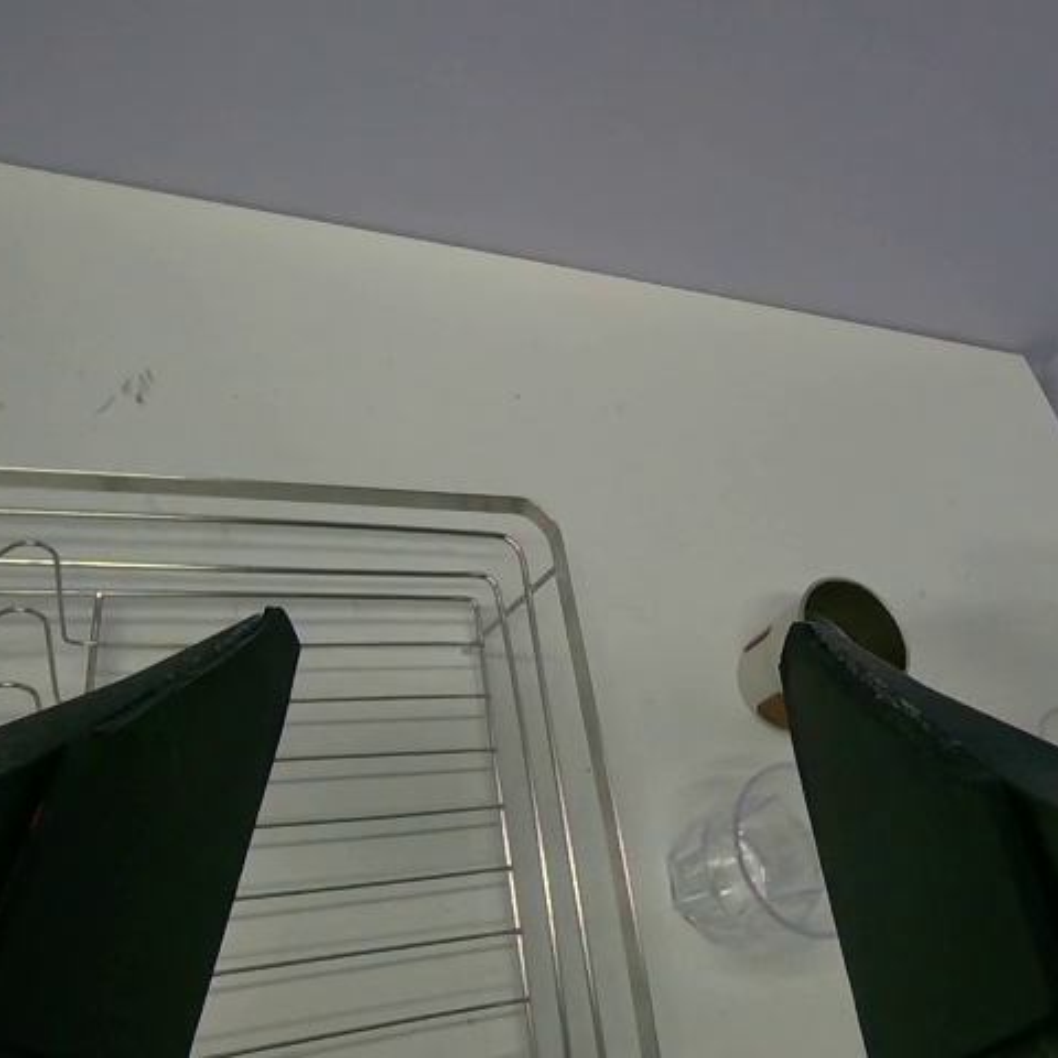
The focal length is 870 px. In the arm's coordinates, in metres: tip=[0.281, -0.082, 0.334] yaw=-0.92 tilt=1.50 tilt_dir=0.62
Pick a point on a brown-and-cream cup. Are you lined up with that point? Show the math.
Brown-and-cream cup: pixel (858, 611)
Spot straight below the gripper: (295, 943)
Error right in the image ≈ 0.294 m
Error up in the image ≈ 0.200 m
Image right, in the arm's axes = (cos(yaw), sin(yaw)) = (cos(-0.92), sin(-0.92)) = (0.606, -0.796)
Image up, in the arm's axes = (-sin(yaw), cos(yaw)) = (0.796, 0.606)
Move = error right · image right + error up · image up = 0.294 · (0.606, -0.796) + 0.200 · (0.796, 0.606) = (0.337, -0.113) m
Target = tip + move = (0.281, -0.082) + (0.337, -0.113) = (0.618, -0.195) m
Distance to move = √(0.337² + (-0.113)²) = 0.355 m
Lined up (within 0.02 m)? 0.355 ≥ 0.02, so no
